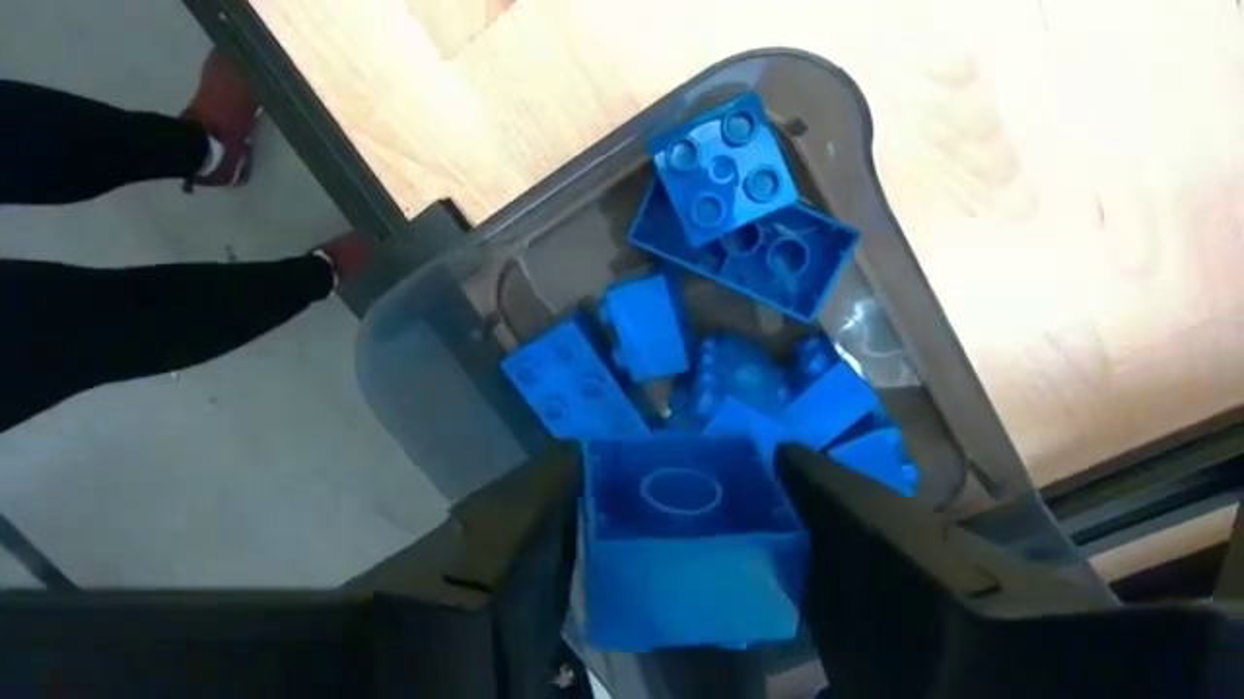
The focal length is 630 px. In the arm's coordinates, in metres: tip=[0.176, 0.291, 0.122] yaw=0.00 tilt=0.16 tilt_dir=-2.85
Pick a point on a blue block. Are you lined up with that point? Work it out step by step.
Blue block: pixel (681, 534)
Spot straight below the gripper: (686, 460)
Error right in the picture ~ 0.001 m
Error up in the picture ~ 0.003 m
Picture right, in the arm's axes = (cos(yaw), sin(yaw)) = (cos(0.00), sin(0.00)) = (1.000, 0.000)
Picture up, in the arm's axes = (-sin(yaw), cos(yaw)) = (0.000, 1.000)
Move = error right * picture right + error up * picture up = 0.001 * (1.000, 0.000) + 0.003 * (0.000, 1.000) = (0.001, 0.003) m
New position = tip + move = (0.176, 0.291) + (0.001, 0.003) = (0.177, 0.294) m
Length of the move = sqrt(0.001**2 + 0.003**2) = 0.003 m
Lined up (within 0.02 m)? 0.003 < 0.02, so yes
